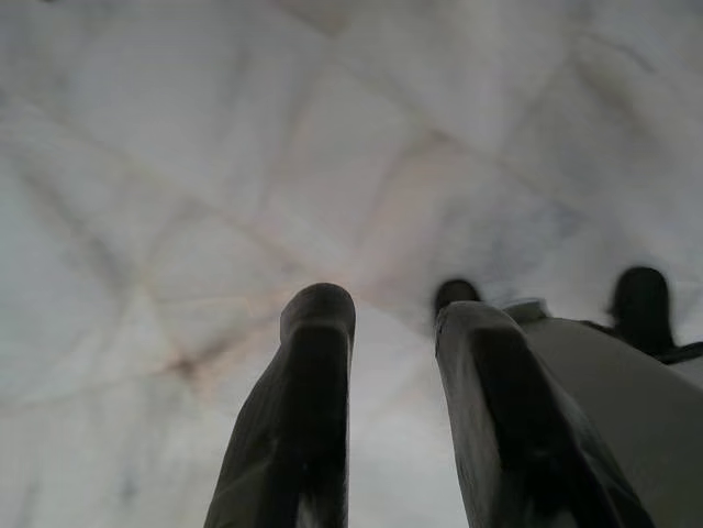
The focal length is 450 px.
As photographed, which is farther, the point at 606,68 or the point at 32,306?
the point at 32,306

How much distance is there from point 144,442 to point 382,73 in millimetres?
653

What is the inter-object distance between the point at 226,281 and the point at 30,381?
39.8cm

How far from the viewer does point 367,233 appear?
62.8cm

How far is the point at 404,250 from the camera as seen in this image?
62.4 cm

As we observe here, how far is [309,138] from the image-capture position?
629mm

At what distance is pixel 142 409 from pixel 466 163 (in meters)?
0.60

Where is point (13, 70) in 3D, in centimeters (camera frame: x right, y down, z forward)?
(-65.2, -36.9, 84.6)

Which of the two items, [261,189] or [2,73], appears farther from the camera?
[2,73]

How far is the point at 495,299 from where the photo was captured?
2.021 ft

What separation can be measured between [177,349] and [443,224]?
0.43 m

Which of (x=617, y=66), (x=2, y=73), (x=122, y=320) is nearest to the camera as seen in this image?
(x=617, y=66)

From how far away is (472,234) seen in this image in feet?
2.01

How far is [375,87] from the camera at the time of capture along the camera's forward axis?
615 millimetres

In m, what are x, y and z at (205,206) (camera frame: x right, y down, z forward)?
(-0.219, -0.085, 0.653)

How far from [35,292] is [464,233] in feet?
2.27

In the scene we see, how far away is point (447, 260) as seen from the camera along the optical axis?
61.9 cm

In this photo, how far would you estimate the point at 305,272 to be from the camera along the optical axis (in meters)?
0.64

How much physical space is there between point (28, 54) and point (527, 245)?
38.16 inches

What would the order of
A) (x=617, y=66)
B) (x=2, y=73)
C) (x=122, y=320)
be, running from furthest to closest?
(x=2, y=73)
(x=122, y=320)
(x=617, y=66)

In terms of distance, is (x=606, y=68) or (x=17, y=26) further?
(x=17, y=26)

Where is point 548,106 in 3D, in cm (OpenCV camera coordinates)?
(25.9, -21.2, 59.5)

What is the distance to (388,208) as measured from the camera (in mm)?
623
